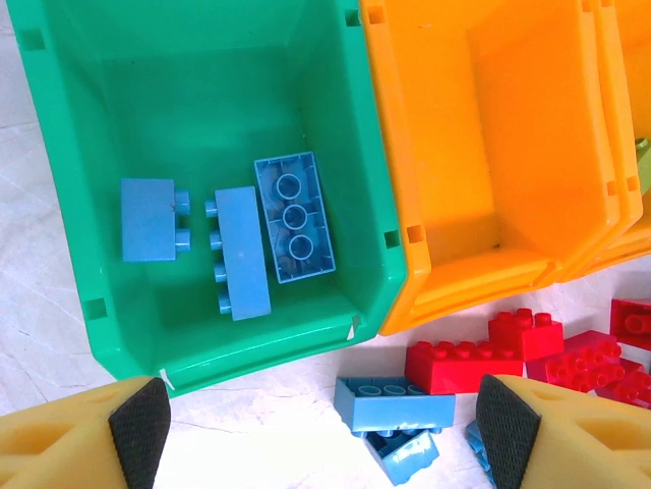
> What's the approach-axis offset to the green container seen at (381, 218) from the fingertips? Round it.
8 cm
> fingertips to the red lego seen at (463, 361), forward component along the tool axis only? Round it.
11 cm
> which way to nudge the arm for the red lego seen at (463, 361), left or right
right
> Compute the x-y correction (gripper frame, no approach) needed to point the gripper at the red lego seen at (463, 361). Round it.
8 cm right; 9 cm down
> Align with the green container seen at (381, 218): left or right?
right
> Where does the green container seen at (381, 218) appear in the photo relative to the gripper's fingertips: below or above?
above
